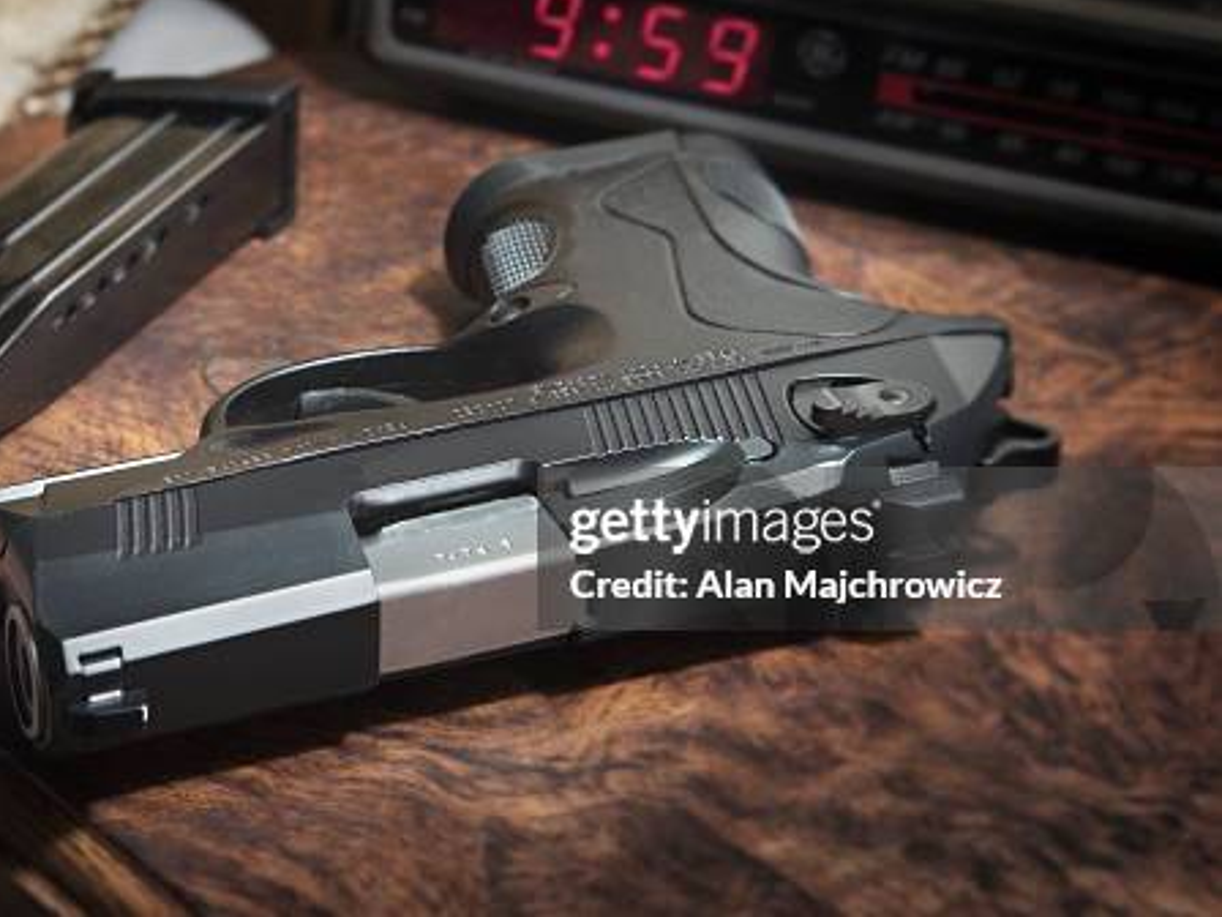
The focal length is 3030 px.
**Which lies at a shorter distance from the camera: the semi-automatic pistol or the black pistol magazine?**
The semi-automatic pistol.

